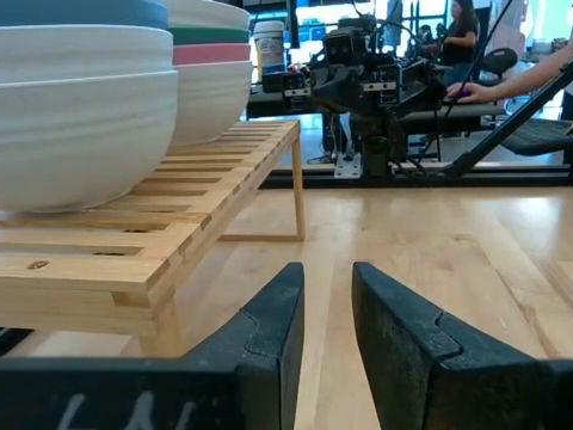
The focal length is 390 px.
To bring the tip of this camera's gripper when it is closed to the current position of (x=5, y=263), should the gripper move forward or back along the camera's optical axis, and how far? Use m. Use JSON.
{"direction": "forward", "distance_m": 0.063}

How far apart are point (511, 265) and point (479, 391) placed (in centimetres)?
47.0

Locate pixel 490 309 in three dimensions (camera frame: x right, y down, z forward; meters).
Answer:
(0.201, 0.094, 0.375)

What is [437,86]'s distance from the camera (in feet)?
2.338

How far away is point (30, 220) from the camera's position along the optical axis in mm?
222

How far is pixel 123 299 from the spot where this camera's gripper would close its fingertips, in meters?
0.092

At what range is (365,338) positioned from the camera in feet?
0.298

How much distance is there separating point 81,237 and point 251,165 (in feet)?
0.484

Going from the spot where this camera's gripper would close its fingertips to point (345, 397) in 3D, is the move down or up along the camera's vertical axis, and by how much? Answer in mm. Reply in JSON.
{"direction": "down", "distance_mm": 119}

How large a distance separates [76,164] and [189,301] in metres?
0.265

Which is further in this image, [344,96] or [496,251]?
[344,96]

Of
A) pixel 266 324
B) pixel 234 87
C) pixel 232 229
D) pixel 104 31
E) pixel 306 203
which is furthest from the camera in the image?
pixel 306 203

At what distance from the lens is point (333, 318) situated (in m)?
0.383

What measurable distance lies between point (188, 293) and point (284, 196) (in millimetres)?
330

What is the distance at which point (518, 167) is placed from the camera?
0.753 m

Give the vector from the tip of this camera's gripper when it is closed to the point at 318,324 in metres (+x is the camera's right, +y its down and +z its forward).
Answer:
(0.019, 0.087, 0.267)

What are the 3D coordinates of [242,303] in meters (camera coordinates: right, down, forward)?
(-0.047, 0.096, 0.419)

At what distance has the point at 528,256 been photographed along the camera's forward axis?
1.523 feet

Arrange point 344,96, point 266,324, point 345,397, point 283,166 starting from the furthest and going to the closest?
point 283,166, point 344,96, point 345,397, point 266,324

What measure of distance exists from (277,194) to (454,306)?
42.5cm

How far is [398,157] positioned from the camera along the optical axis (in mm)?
747

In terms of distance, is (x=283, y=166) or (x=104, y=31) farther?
(x=283, y=166)

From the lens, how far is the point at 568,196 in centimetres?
63.5

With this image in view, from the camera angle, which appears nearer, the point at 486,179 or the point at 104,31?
the point at 104,31

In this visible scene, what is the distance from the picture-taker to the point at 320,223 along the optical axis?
602 millimetres

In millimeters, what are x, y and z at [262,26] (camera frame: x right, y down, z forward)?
(-78, -604, 1244)

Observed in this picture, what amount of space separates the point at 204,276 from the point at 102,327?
1.049 feet
